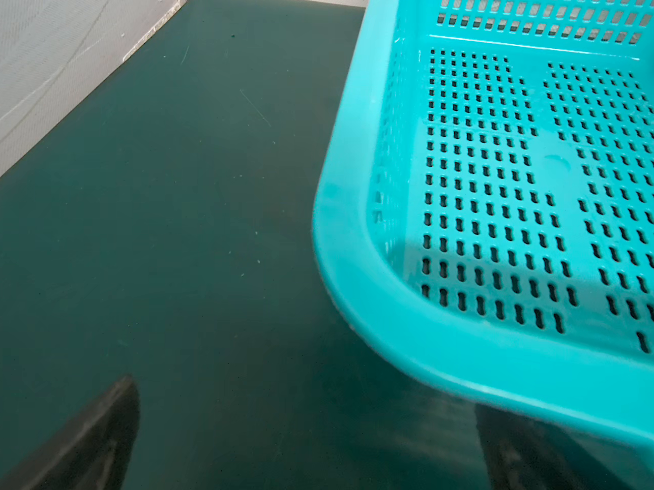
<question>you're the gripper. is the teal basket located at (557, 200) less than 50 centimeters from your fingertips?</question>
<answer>Yes</answer>
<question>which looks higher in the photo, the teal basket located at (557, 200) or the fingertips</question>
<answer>The teal basket located at (557, 200)</answer>
